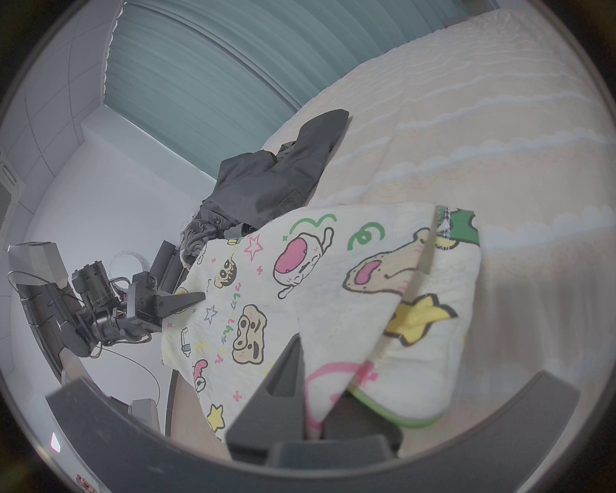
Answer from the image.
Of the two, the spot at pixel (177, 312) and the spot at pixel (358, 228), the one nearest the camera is the spot at pixel (358, 228).
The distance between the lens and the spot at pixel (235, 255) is 0.178 m.
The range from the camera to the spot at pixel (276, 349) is 0.112 m.
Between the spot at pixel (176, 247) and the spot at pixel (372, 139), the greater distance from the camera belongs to the spot at pixel (176, 247).
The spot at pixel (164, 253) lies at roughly 1.620 m from the camera.
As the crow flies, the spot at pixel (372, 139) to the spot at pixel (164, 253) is 2.314 m.
